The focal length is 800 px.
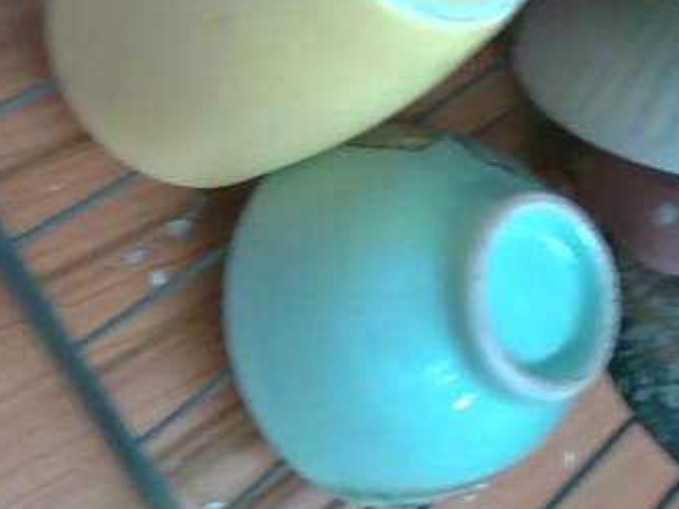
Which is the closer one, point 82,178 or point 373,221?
point 373,221

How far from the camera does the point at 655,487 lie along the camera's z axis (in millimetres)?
342

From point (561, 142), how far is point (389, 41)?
0.20m

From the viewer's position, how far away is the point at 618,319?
0.25 metres

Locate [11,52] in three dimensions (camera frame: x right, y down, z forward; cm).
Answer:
(-9.1, -5.6, 22.0)

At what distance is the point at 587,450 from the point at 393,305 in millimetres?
166

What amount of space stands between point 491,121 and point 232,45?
0.18 metres

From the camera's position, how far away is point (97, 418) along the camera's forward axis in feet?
0.73

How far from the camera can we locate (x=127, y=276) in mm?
232

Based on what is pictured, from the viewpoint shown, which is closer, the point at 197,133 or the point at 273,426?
the point at 197,133

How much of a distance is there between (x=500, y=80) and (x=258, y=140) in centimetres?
16.8

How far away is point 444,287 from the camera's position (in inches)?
7.65

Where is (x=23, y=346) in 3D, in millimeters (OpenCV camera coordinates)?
(-86, 25, 215)

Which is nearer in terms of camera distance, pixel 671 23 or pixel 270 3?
pixel 270 3

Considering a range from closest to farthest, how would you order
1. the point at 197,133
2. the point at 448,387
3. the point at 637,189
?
the point at 197,133, the point at 448,387, the point at 637,189

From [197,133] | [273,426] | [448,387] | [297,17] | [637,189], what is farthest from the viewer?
[637,189]

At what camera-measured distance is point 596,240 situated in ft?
0.70

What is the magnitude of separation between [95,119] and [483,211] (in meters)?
0.10

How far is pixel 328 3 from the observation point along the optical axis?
0.13 meters

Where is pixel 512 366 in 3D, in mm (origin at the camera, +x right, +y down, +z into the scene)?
(42, 27, 195)

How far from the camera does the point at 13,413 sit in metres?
0.21

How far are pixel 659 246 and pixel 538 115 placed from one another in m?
0.10

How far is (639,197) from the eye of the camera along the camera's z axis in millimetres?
245
